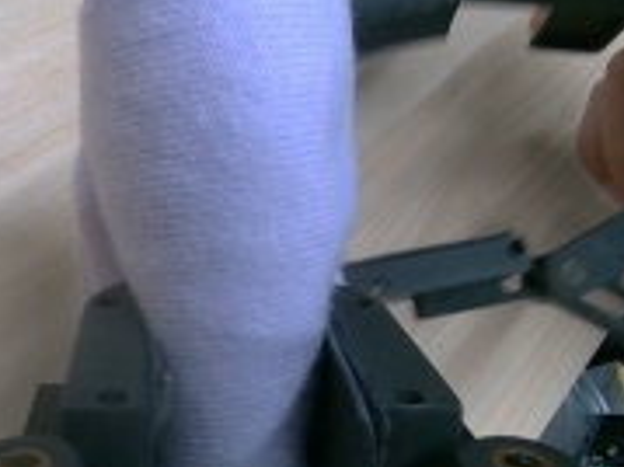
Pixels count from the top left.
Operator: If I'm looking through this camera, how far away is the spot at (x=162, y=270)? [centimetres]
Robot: 8.3 centimetres.
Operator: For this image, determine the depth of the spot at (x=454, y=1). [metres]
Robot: 0.172 metres.
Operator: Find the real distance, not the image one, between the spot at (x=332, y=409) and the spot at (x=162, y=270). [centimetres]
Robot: 2.6 centimetres.
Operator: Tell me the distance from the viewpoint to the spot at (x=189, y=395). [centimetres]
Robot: 8.7 centimetres.
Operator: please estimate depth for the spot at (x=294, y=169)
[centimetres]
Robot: 8.1 centimetres.
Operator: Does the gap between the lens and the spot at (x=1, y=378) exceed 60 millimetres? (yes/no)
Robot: Yes.
